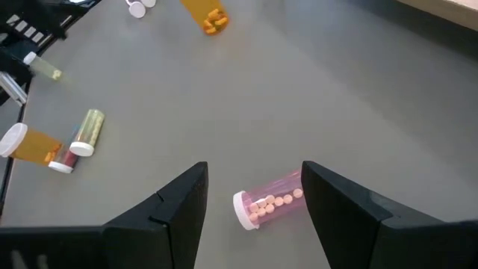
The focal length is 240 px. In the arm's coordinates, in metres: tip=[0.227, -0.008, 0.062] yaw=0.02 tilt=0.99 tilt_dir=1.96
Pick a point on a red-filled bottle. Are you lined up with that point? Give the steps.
Red-filled bottle: at (66, 160)
Going straight down, the gripper lands at: (309, 212)
Gap right in the picture ~ -0.308 m
Gap up in the picture ~ 0.095 m
Picture right, in the arm's axes = (cos(yaw), sin(yaw)) = (cos(0.02), sin(0.02)) = (1.000, 0.020)
Picture up, in the arm's axes = (-sin(yaw), cos(yaw)) = (-0.020, 1.000)
Move = gap right * picture right + gap up * picture up = -0.308 * (1.000, 0.020) + 0.095 * (-0.020, 1.000) = (-0.310, 0.089) m
New position = tip + move = (0.227, -0.008) + (-0.310, 0.089) = (-0.083, 0.081) m
Length of the move = sqrt((-0.310)**2 + 0.089**2) = 0.323 m
Lined up (within 0.02 m)? 0.323 >= 0.02, so no
